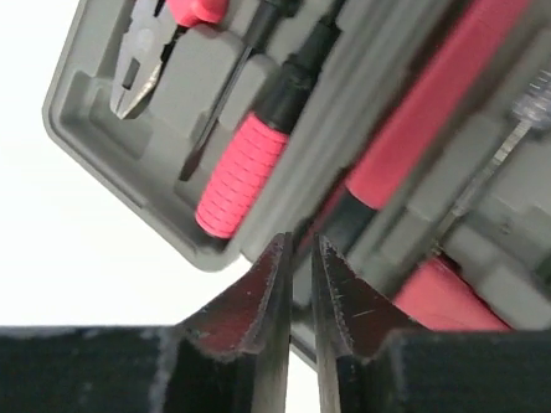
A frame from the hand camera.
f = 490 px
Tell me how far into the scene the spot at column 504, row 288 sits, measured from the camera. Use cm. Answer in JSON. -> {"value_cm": 16.9}
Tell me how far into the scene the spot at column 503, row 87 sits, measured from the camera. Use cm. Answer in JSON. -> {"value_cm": 14.6}
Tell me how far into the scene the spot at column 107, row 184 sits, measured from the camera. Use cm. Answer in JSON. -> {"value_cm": 24.8}
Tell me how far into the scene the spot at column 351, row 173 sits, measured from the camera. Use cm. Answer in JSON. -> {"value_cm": 17.7}
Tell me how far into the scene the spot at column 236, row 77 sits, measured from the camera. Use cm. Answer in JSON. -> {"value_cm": 19.0}
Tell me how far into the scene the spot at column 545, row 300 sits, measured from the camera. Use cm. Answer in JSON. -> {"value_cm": 16.3}
